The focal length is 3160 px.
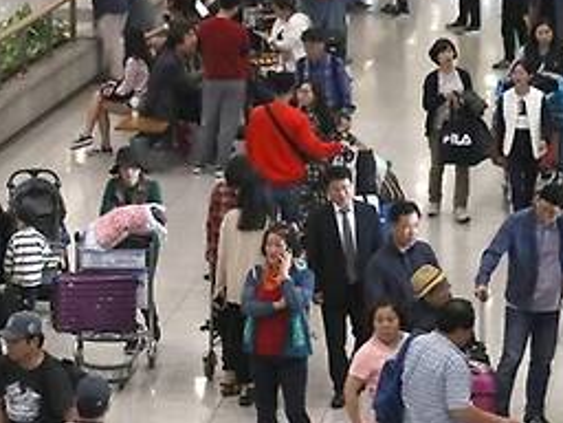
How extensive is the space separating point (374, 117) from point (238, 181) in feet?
29.1

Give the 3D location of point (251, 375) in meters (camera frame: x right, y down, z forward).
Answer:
(-0.17, 0.93, 17.97)

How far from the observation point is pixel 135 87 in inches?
990

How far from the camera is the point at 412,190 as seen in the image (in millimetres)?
23865

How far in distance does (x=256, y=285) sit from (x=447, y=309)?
2014 mm

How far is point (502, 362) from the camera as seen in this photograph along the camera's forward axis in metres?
17.6

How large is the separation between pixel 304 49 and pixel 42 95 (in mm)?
3322

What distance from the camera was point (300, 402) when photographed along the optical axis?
1665 centimetres

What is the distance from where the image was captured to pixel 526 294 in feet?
56.7

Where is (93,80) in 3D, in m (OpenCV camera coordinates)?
(-1.67, -1.17, 28.08)

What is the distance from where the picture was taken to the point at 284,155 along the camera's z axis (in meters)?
20.4

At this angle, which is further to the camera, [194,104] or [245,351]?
[194,104]

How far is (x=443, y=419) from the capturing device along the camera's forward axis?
48.3ft

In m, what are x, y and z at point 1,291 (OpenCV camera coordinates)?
(-1.45, 0.42, 16.28)

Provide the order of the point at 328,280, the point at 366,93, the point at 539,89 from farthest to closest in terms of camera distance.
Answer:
the point at 366,93
the point at 539,89
the point at 328,280

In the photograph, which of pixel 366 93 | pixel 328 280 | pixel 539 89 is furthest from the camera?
pixel 366 93

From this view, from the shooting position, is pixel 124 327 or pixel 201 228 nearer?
pixel 124 327

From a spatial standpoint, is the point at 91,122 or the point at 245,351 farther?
the point at 91,122

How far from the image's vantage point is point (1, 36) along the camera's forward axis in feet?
85.3

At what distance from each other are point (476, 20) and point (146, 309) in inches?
490

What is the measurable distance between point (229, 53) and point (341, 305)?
624cm

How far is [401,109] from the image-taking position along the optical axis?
89.0ft

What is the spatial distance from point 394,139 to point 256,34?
146 centimetres
